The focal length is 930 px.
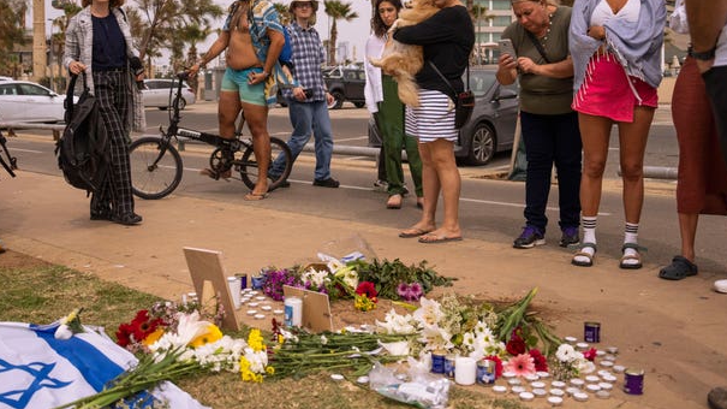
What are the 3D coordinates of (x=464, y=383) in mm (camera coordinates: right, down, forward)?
(394, 697, 3643)

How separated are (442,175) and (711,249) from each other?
6.36 ft

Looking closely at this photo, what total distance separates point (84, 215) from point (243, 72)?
2.15 metres

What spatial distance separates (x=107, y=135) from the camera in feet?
24.6

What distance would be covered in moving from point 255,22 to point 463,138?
5206 mm

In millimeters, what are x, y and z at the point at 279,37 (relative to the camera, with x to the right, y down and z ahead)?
(-823, -1627, 9018)

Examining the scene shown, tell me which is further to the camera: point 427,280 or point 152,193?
point 152,193

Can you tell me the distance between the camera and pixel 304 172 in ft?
40.5

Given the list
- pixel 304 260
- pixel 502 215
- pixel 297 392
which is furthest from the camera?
pixel 502 215

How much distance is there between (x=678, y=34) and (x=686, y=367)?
2.35 meters

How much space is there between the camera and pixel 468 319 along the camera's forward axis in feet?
13.3

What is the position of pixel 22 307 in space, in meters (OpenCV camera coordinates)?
(-1.76, 0.53, 4.76)

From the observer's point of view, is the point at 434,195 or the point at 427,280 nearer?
the point at 427,280

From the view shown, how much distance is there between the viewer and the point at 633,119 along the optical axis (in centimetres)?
572

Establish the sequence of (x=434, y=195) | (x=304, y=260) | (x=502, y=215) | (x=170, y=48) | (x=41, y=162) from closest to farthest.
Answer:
(x=304, y=260) → (x=434, y=195) → (x=502, y=215) → (x=41, y=162) → (x=170, y=48)

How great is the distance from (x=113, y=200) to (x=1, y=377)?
4293 millimetres

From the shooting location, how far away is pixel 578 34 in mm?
5808

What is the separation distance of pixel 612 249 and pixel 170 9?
4661cm

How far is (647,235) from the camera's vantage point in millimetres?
7181

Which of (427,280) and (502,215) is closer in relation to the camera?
(427,280)

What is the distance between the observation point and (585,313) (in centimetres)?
467

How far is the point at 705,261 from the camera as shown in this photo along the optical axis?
607 centimetres

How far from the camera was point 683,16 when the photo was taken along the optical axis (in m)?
4.97
